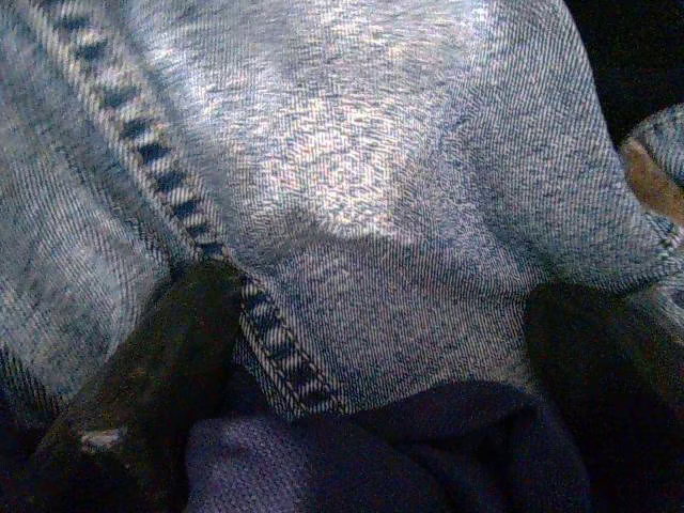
Say the depth of pixel [425, 328].
=> approximately 0.100 m
Compare the depth of pixel [386, 93] and pixel [269, 460]. Which is farther?
=> pixel [386, 93]
What is the true 3D distance from pixel [269, 460] to pixel [48, 290]?
=> approximately 0.057 m
If I'm looking through this camera, how far away is pixel [354, 64]?
=> approximately 0.091 m
Next, the distance between pixel [425, 328] and pixel [432, 104].
=> approximately 0.050 m
How far does pixel [48, 290] lie from the point of view of this shot?
=> approximately 0.084 m
